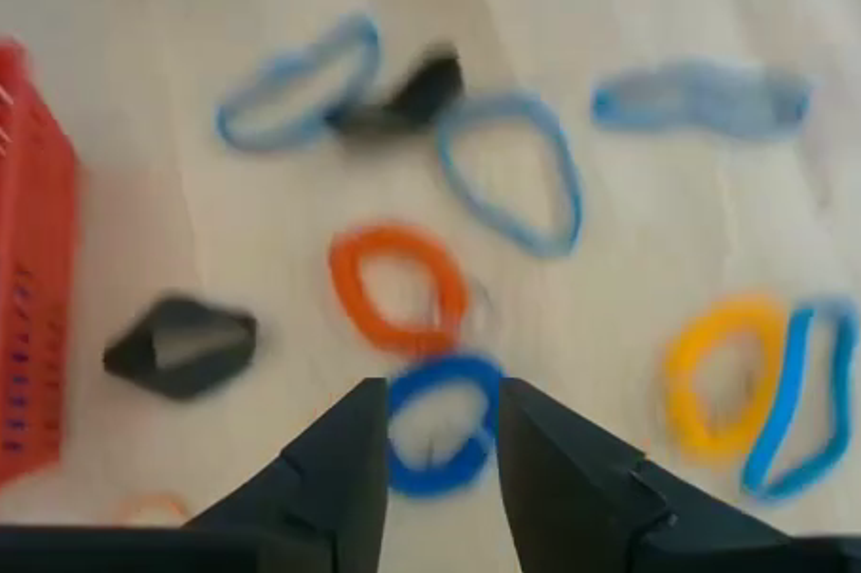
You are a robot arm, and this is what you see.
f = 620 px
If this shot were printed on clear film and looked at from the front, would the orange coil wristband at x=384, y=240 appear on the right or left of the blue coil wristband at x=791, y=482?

left

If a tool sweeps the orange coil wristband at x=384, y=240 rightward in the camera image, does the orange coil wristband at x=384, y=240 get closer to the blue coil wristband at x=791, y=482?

yes

